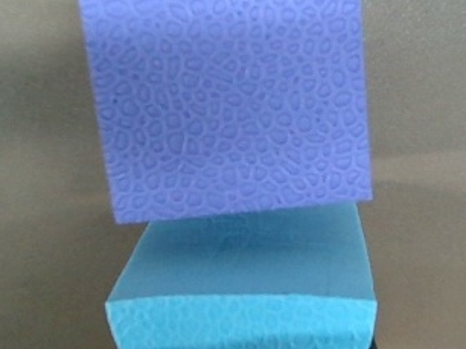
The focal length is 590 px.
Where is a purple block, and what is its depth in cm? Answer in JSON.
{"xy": [224, 49], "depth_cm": 11.8}
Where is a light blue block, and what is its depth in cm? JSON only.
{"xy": [242, 314], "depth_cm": 12.8}
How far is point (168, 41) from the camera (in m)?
0.118
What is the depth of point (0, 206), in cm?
19.2
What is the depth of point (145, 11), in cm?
11.6
